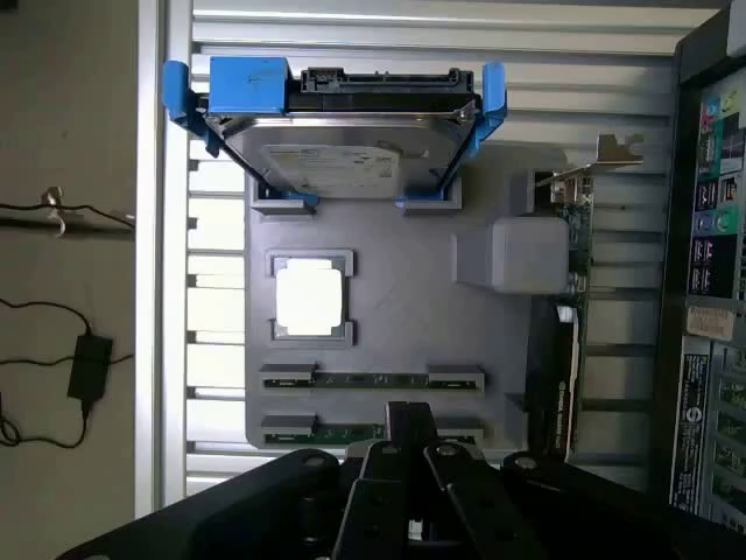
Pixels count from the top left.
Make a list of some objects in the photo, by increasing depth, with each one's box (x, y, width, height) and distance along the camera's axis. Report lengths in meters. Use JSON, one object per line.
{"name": "hard drive", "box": [164, 57, 342, 147], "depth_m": 0.172}
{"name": "black power adapter", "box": [68, 334, 45, 76], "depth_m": 1.221}

